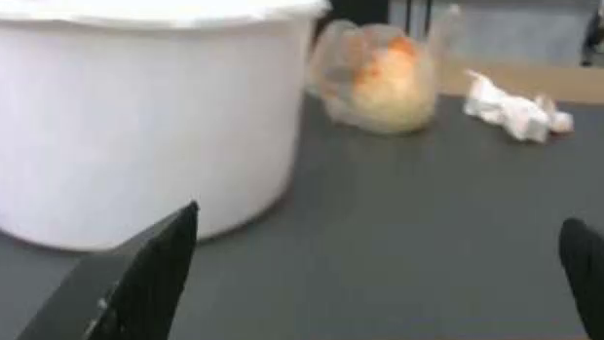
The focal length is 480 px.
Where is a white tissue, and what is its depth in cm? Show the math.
Position in the image: (527, 121)
Opposite edges: (467, 97), (570, 130)
Size in pixels = sqrt((570 - 467)^2 + (130 - 97)^2) = 108 px
Physical size ≈ 10.6 cm
Distance from the camera = focal length * physical size / size in pixels = 480 * 10.6 / 108 = 47.1 cm
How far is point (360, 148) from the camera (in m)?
0.39
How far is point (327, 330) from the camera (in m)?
0.20
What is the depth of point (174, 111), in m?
0.21
